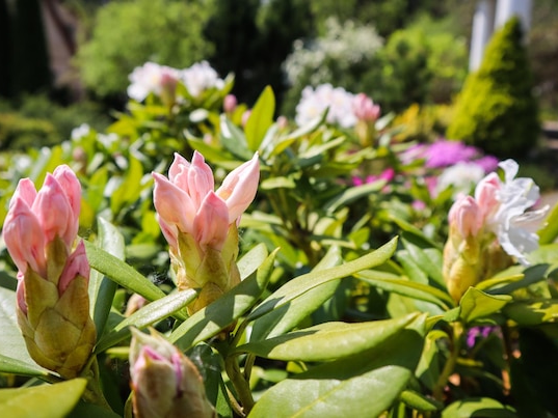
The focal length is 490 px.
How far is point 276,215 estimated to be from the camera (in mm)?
1023

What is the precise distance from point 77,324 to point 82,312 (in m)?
0.01

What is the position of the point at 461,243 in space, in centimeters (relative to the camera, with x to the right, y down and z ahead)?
(25, 5, 68)

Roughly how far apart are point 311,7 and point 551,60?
8.86 m

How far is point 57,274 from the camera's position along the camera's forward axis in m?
0.44

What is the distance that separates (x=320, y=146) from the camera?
92 cm

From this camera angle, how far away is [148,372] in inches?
13.7

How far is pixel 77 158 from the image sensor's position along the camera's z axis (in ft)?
4.61

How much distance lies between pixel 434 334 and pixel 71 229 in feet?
1.54

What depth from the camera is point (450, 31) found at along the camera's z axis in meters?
18.6

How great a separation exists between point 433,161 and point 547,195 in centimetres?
319

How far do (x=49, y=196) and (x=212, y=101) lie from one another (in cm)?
118

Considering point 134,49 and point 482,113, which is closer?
point 482,113

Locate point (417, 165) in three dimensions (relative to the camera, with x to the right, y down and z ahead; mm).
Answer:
(389, -123, 1394)

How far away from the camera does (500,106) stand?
745 centimetres

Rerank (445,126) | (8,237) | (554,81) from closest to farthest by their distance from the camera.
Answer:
1. (8,237)
2. (445,126)
3. (554,81)

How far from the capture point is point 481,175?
2334 millimetres

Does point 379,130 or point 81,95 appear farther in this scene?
point 81,95

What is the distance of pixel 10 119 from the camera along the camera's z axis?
11668mm

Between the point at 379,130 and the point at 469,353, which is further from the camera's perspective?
the point at 379,130

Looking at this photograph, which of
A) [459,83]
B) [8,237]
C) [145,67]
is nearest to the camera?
[8,237]

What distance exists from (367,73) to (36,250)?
9.78m

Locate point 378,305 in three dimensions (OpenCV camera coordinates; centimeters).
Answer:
(18, 17, 88)
